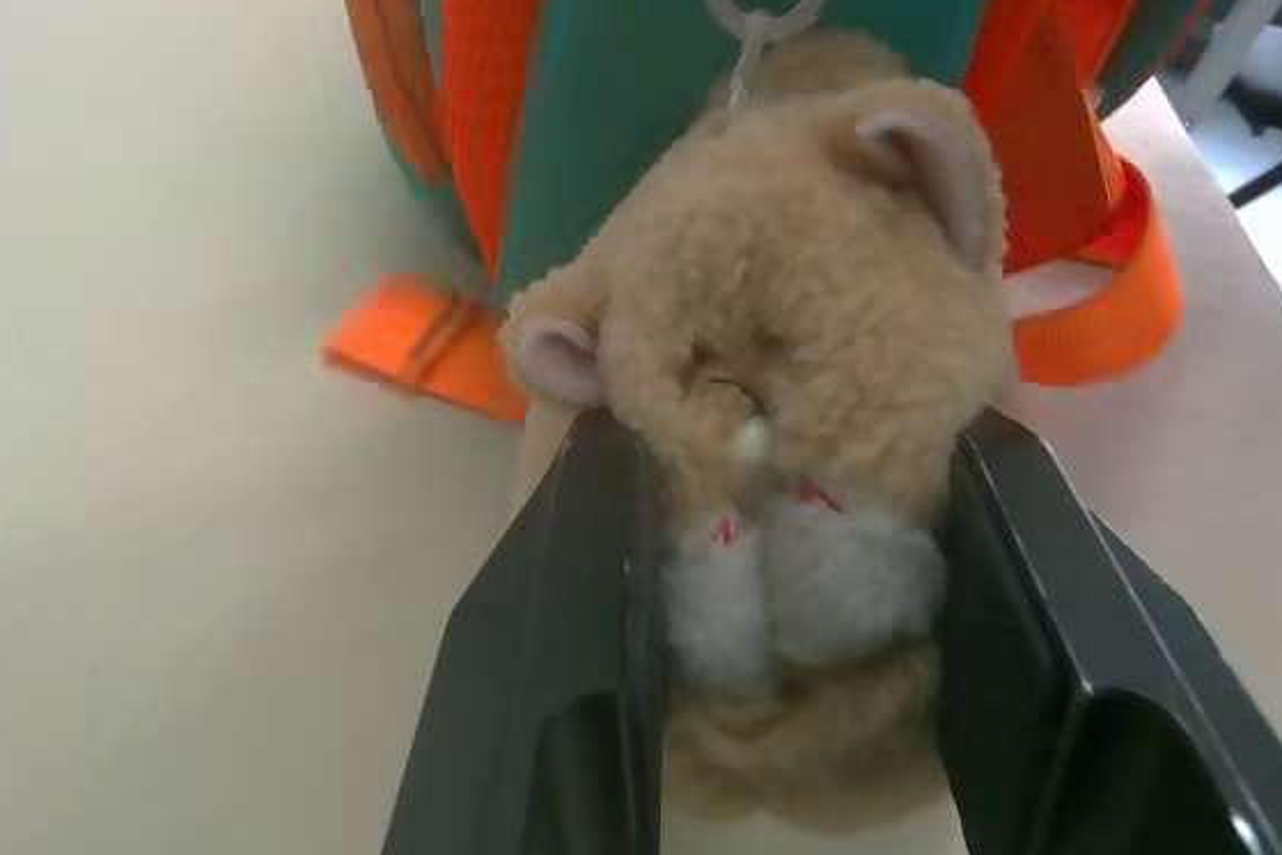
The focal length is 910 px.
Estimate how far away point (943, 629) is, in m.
0.07
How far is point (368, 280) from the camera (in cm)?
18.1
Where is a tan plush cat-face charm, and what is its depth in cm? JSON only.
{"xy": [776, 372], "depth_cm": 7.6}
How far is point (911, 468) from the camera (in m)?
0.07
